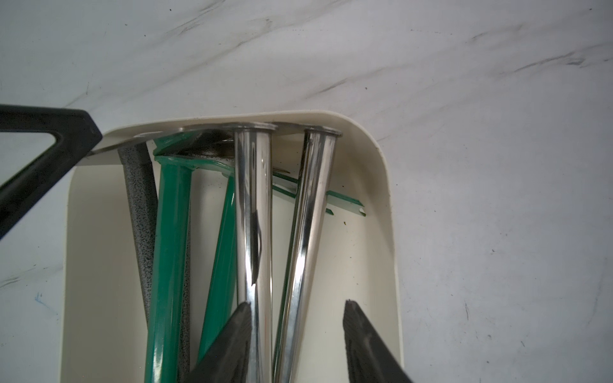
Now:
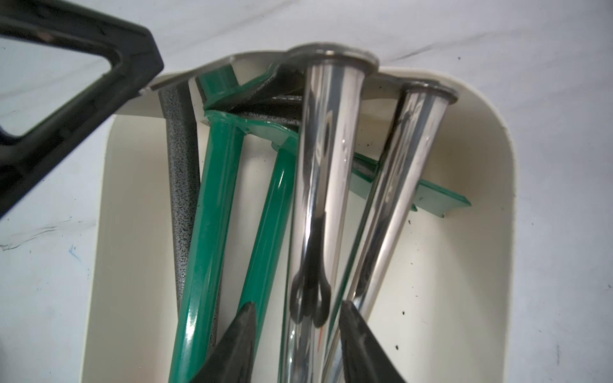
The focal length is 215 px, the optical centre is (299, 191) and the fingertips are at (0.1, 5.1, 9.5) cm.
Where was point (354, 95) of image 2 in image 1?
[265, 150]
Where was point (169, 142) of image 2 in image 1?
[127, 184]
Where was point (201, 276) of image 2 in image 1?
[165, 296]
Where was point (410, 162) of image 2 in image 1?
[317, 183]
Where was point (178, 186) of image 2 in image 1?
[139, 221]
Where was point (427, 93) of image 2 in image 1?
[320, 133]
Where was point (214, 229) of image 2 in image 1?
[172, 253]
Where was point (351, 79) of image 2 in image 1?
[262, 139]
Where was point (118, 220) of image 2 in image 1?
[85, 259]
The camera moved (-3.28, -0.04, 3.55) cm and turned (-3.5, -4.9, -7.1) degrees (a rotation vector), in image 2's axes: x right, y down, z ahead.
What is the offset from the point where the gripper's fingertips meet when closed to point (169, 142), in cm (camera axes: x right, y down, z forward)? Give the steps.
Match in image 1: (127, 184)
Lens distortion: small
With the camera's turn undone = (127, 184) rotated by (3.5, 4.9, 7.1) degrees = (157, 153)
Shift in x = 157 - 169 = -12 px
Pixels from centre = 157 - 299 = -142 px
Depth = (focal length · move right - pixels from centre · move ahead) / shift = (215 · (-3.28) - (-142) · 3.55) / (-12) = (-705.2 - (-504.1)) / (-12) = -201.1 / (-12) = 16.8 cm
Right of the camera ≈ -10.1 cm
Down from the camera ≈ -3.6 cm
From the fingertips = (right, down, depth) - fingertips = (-10.1, -3.6, 16.8) - (0.1, 5.1, 9.5) = (-10.2, -8.7, 7.3) cm
Between the fingers? no
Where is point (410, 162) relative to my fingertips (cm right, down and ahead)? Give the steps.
Match in image 1: (317, 183)
Lens distortion: small
With the camera's turn undone = (317, 183) rotated by (3.5, 4.9, 7.1) degrees = (337, 173)
Shift in x = 337 - 410 = -73 px
Pixels from centre = 337 - 299 = 38 px
Depth = (focal length · move right - pixels from centre · move ahead) / shift = (215 · (-3.28) - 38 · 3.55) / (-73) = (-705.2 - 134.9) / (-73) = -840.1 / (-73) = 11.5 cm
Right of the camera ≈ 6.0 cm
Down from the camera ≈ -1.4 cm
From the fingertips = (right, down, depth) - fingertips = (6.0, -1.4, 11.5) - (0.1, 5.1, 9.5) = (5.9, -6.5, 2.0) cm
Between the fingers? no
